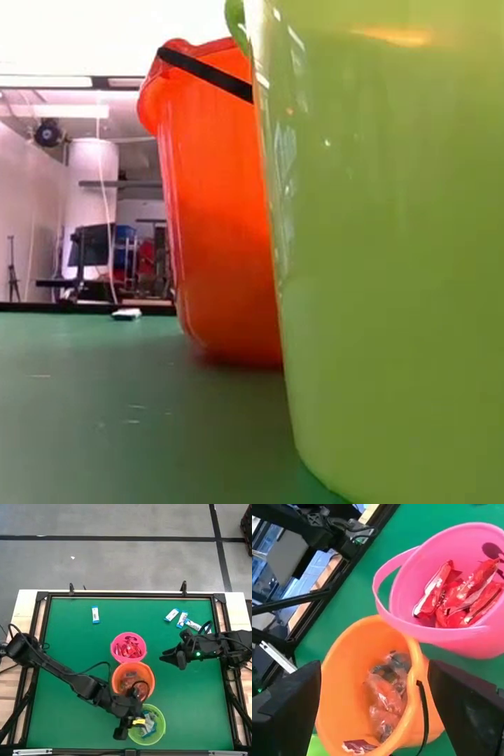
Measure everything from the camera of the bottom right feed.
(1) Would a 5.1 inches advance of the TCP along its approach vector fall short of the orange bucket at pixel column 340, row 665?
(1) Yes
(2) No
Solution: 1
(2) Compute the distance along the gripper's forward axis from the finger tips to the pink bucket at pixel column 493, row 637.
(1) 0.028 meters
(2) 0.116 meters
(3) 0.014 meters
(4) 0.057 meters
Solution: 2
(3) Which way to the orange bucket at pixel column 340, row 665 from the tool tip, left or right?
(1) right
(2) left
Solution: 2
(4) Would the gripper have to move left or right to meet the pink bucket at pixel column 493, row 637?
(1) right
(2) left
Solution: 1
